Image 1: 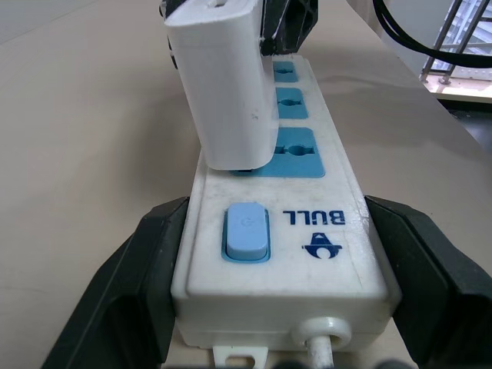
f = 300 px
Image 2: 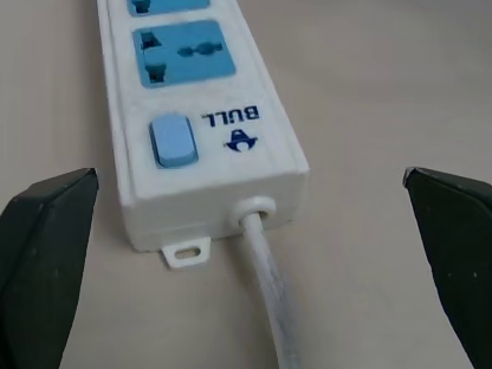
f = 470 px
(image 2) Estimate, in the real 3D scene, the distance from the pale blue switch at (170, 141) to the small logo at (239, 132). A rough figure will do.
22 mm
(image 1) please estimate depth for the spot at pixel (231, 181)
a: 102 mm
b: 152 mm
a
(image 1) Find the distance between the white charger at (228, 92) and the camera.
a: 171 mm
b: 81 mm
b
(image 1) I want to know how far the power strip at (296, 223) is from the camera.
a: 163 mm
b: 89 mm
b
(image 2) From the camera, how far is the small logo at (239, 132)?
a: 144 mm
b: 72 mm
a
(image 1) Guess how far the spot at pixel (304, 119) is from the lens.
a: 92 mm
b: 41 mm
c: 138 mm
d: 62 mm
c
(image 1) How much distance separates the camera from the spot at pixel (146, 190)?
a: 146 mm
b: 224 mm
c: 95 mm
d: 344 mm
a
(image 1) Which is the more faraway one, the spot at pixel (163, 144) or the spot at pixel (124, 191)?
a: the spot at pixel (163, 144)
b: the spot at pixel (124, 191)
a
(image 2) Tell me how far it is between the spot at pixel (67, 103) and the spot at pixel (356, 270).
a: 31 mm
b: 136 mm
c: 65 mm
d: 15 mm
b
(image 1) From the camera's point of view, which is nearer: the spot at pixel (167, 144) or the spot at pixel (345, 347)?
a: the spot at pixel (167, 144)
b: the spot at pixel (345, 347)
b
